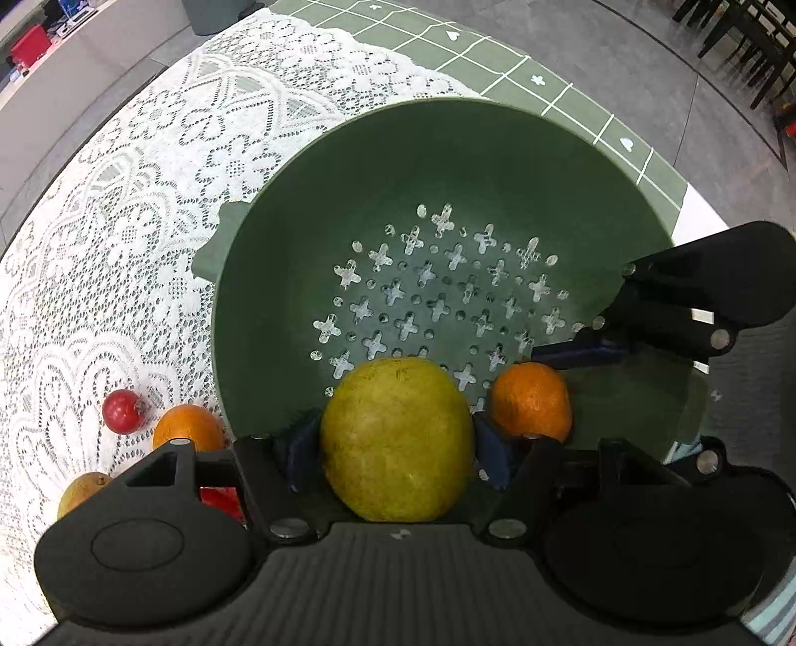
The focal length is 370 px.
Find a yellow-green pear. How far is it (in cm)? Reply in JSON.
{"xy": [396, 438], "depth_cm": 12.6}
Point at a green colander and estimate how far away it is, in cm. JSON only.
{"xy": [448, 163], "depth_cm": 18.2}
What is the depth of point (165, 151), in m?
0.239
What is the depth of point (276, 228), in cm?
14.9
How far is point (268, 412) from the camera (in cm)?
14.5
